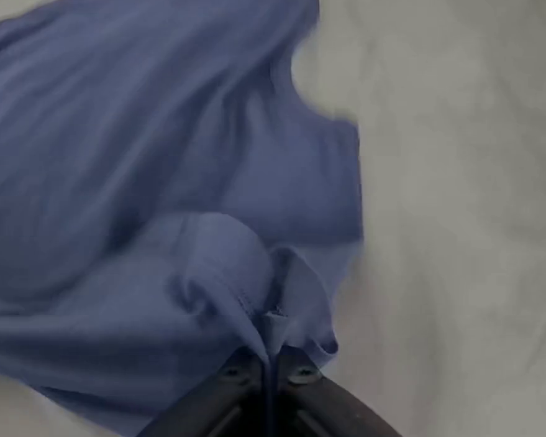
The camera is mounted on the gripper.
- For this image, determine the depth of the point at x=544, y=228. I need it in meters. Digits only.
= 0.183
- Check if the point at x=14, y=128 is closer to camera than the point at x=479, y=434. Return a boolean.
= False
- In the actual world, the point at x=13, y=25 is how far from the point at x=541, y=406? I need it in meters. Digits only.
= 0.638
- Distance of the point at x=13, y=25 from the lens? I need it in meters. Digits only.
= 0.340
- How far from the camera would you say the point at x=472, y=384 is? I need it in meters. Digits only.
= 0.145
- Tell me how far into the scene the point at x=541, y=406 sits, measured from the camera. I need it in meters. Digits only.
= 0.133
